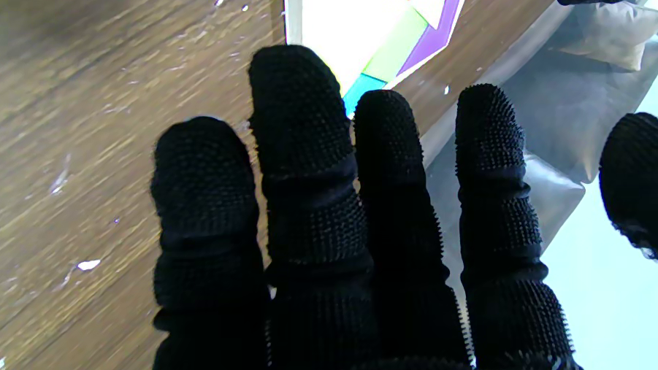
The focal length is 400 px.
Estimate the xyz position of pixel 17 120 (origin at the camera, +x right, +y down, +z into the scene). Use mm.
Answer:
(-89, -19, 129)

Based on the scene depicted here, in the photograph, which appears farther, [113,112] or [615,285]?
[615,285]

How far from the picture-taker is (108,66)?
0.449 ft

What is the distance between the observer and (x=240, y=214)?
0.270 feet

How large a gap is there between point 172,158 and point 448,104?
520mm

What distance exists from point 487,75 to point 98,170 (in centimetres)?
58.9

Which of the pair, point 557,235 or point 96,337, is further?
point 557,235

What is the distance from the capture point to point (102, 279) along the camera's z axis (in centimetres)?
21.9

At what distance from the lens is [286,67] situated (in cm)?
7.4

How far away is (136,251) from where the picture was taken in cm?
22.5

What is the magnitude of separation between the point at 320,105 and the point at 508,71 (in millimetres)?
665

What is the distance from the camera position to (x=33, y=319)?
0.660 feet

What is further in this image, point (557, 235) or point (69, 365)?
point (557, 235)

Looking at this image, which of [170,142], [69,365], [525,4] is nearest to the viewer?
[170,142]

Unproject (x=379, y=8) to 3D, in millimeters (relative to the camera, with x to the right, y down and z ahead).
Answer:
(27, -95, 207)

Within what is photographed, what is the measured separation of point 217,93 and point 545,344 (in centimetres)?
15.8

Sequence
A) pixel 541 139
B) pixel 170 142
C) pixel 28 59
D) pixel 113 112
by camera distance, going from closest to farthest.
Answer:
pixel 170 142 < pixel 28 59 < pixel 113 112 < pixel 541 139

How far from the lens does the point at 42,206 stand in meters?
0.160

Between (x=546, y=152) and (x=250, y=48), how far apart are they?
57.1cm

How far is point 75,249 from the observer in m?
0.190

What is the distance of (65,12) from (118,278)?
0.153m

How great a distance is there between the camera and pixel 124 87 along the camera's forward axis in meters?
0.147

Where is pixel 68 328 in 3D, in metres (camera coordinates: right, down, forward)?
(-0.129, 0.071, 0.228)
